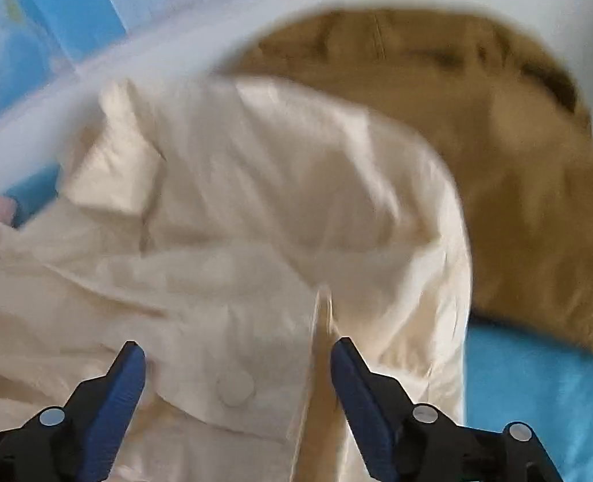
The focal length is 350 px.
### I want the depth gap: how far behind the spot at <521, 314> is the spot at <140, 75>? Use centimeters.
14.1 cm

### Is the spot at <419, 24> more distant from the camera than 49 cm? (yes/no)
no

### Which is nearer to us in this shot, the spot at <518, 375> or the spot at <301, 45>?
the spot at <518, 375>

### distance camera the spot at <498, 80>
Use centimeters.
24.3 cm

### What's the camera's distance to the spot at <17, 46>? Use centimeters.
25.9 cm

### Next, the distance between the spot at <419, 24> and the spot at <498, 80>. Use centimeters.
9.4 cm

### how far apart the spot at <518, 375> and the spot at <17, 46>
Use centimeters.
53.0 cm

